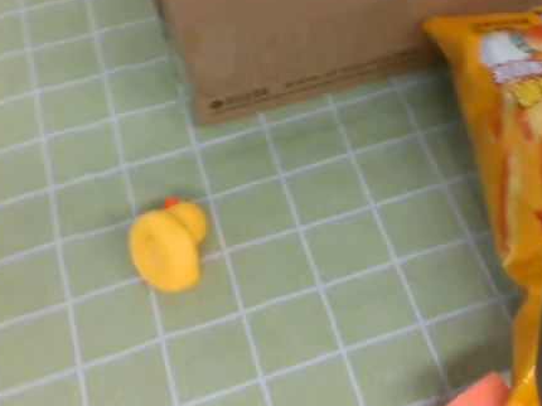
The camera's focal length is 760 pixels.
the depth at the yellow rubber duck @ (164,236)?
43.2 cm
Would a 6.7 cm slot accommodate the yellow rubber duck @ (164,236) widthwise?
yes
